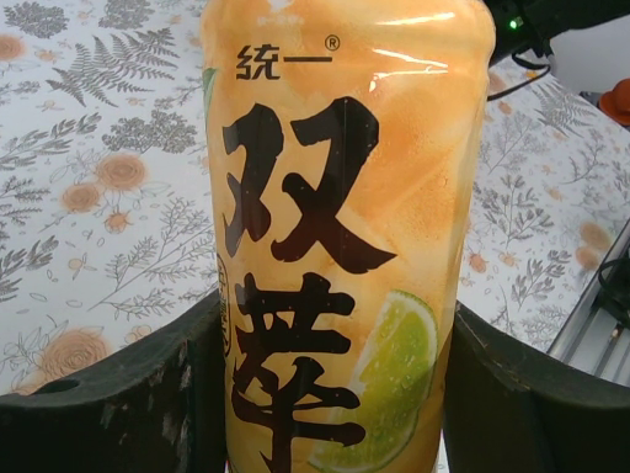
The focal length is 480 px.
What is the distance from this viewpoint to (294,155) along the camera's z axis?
8.3 cm

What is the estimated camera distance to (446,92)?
83 millimetres

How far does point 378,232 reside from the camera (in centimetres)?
8.6

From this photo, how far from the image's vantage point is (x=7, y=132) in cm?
42.7

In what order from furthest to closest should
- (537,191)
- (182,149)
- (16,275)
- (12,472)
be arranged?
(537,191) → (182,149) → (16,275) → (12,472)

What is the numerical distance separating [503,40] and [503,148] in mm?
242

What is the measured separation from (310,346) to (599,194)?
61.6 cm

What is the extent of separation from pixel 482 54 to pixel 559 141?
2.057ft

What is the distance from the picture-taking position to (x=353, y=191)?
83 mm

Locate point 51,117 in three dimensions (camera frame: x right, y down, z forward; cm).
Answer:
(-24.3, -10.9, 44.8)

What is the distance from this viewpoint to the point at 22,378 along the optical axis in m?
0.32

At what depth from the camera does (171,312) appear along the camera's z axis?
0.37m

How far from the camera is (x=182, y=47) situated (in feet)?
1.80

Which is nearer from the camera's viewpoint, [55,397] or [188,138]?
[55,397]

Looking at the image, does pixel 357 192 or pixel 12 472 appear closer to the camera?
pixel 12 472

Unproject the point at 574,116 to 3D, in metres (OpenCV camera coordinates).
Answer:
(0.372, -0.172, 0.676)

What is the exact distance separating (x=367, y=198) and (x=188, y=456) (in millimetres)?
61

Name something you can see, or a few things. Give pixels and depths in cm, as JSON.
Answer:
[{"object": "amber bottle", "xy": [337, 184], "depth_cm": 8.3}]
